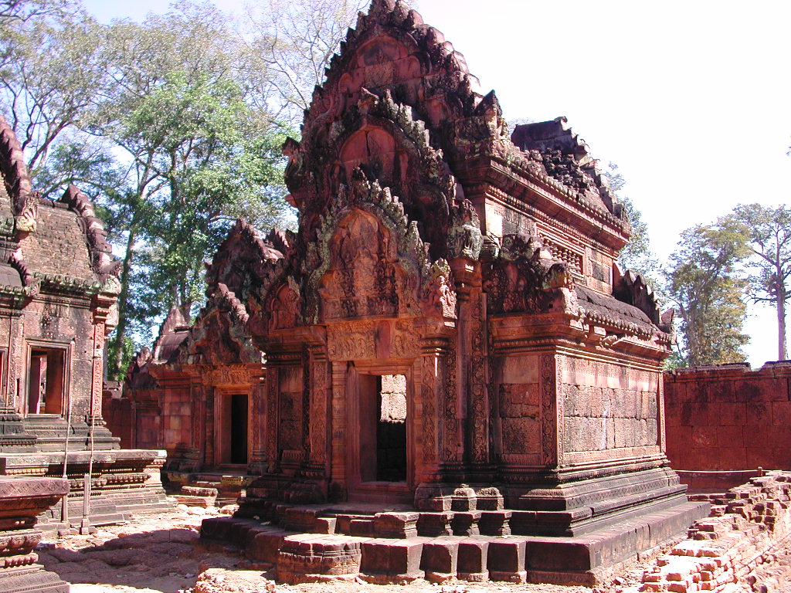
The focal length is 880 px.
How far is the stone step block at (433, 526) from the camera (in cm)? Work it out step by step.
Opposite edges: (417, 524), (451, 524)
Actual span ≈ 35.7 cm
Apparent span = 451 − 417 = 34 px
Depth = focal length × actual span ÷ apparent span = 880 × 35.7 ÷ 34 = 924.0 cm
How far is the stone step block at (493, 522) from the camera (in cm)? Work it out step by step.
Opposite edges: (479, 523), (510, 523)
Actual span ≈ 32.3 cm
Apparent span = 510 − 479 = 31 px
Depth = focal length × actual span ÷ apparent span = 880 × 32.3 ÷ 31 = 916.9 cm
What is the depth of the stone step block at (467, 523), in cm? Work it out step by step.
Opposite edges: (452, 522), (479, 522)
Actual span ≈ 28.7 cm
Apparent span = 479 − 452 = 27 px
Depth = focal length × actual span ÷ apparent span = 880 × 28.7 ÷ 27 = 935.4 cm
